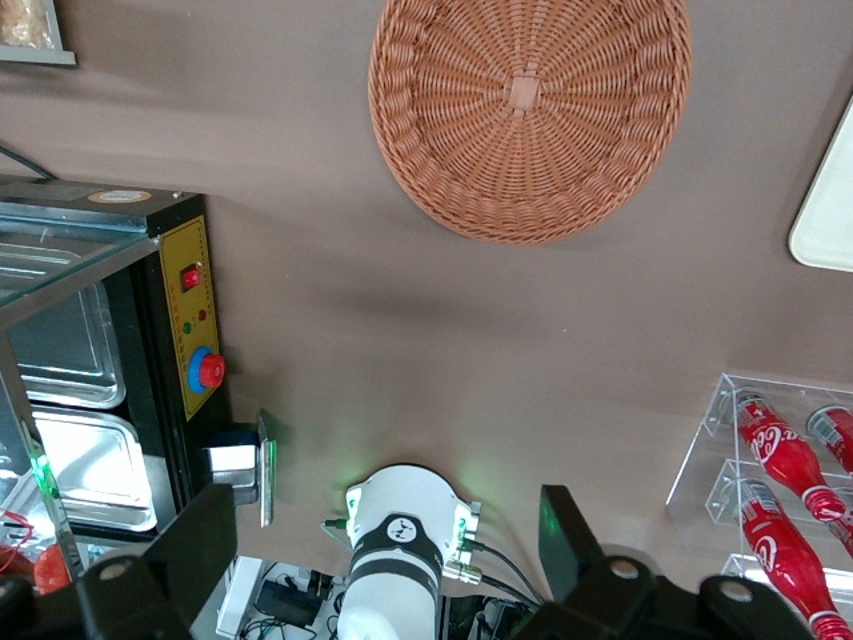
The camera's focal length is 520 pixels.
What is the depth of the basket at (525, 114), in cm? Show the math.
Physical size ~ 28.2 cm
Edges: (373, 122), (676, 122)
Size in the image = 676 - 373 = 303 px
Distance = focal length * physical size / size in the image = 520 * 28.2 / 303 = 48.4 cm
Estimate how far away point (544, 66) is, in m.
0.50
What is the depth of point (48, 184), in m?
0.59
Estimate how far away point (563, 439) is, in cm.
70.5
